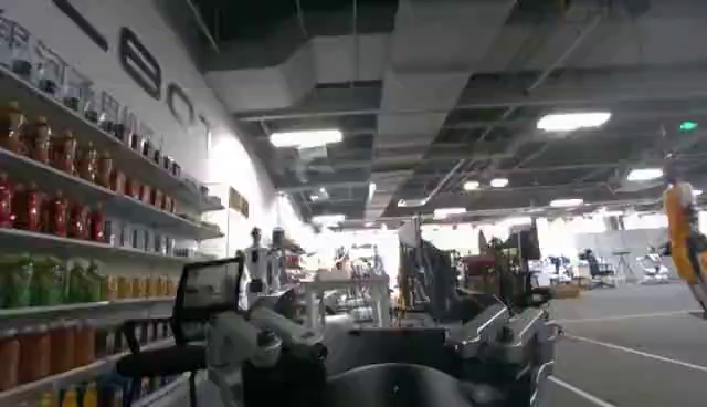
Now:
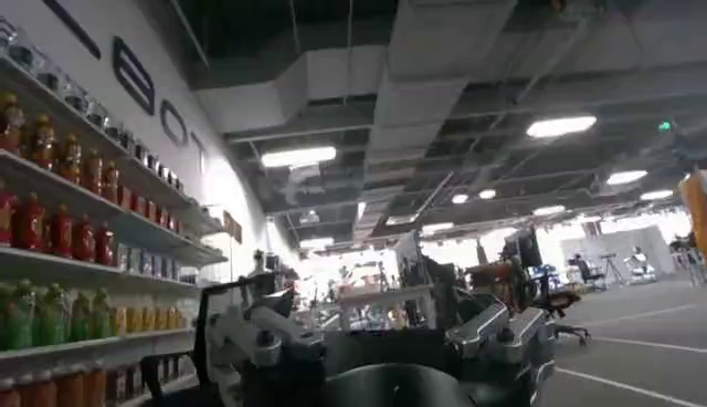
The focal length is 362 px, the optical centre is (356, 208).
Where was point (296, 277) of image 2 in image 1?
[302, 251]
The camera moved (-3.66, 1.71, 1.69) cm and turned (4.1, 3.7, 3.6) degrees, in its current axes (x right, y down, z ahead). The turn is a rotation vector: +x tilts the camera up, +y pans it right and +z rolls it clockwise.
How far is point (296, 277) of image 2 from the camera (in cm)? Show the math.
In image 1: (302, 251)
Lens distortion: small
Without the rotation = (302, 251) rotated by (-4.1, -3.7, -3.6) degrees = (281, 282)
Disparity in x = 281 - 296 = -15 px
Pixels from centre = 281 - 356 = -75 px
Depth = (focal length * move right - pixels from centre * move ahead) / disparity = (362 * (-3.66) - (-75) * 1.69) / (-15) = (-1324.92 - (-126.75)) / (-15) = -1198.17 / (-15) = 79.9 cm
